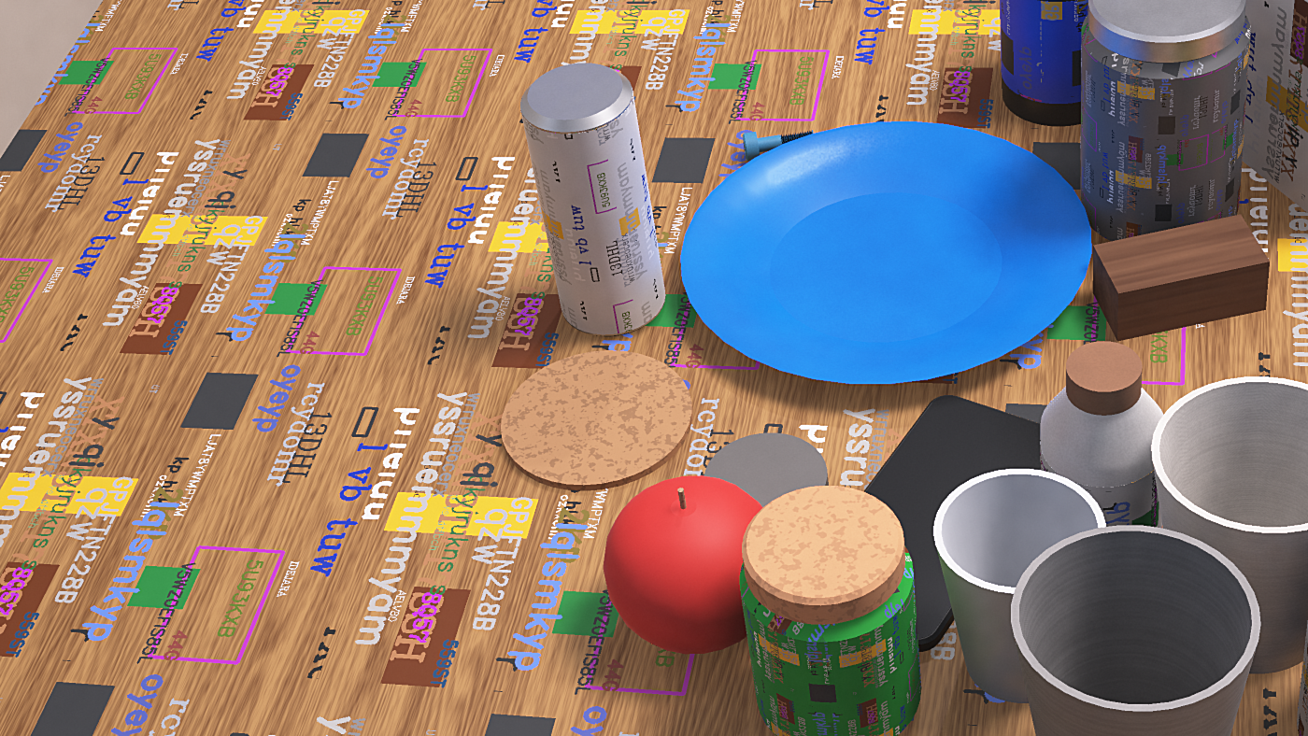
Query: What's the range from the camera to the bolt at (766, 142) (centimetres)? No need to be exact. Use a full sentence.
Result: Looking through the camera, the bolt at (766, 142) is about 118 cm away.
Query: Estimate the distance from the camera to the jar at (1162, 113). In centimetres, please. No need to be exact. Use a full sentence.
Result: From the viewpoint of this photo, the jar at (1162, 113) is 102 cm away.
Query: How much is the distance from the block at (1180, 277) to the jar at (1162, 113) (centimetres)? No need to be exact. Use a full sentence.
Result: Going straight from the block at (1180, 277) to the jar at (1162, 113) covers 8 cm.
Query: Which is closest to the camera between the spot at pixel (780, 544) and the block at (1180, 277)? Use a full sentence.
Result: Between the spot at pixel (780, 544) and the block at (1180, 277), the one closer to the camera is the spot at pixel (780, 544).
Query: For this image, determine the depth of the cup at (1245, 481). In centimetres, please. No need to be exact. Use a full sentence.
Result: The camera is separated from the cup at (1245, 481) by 90 cm.
